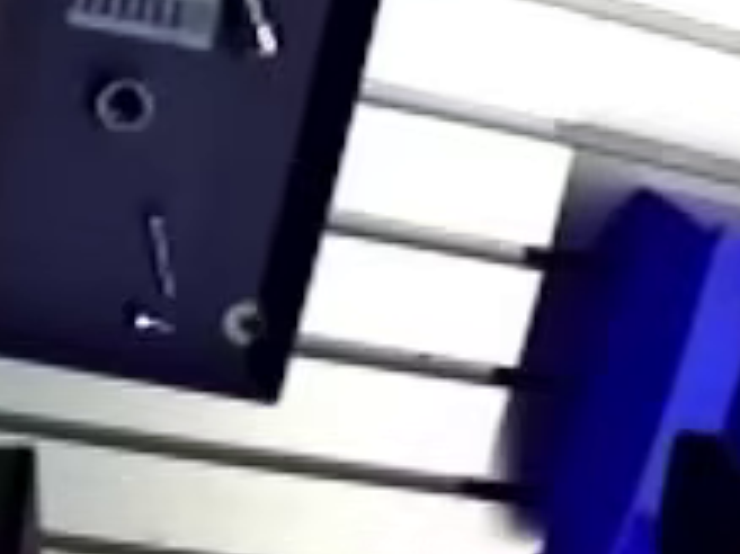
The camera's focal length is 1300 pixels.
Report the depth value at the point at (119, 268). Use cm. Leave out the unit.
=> 46.2
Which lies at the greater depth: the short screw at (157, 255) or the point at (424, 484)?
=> point at (424, 484)
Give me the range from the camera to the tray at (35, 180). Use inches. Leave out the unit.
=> 17.5
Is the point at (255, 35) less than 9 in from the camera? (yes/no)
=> no
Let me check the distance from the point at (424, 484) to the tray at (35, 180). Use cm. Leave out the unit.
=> 20.3
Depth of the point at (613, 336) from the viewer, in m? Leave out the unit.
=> 0.497
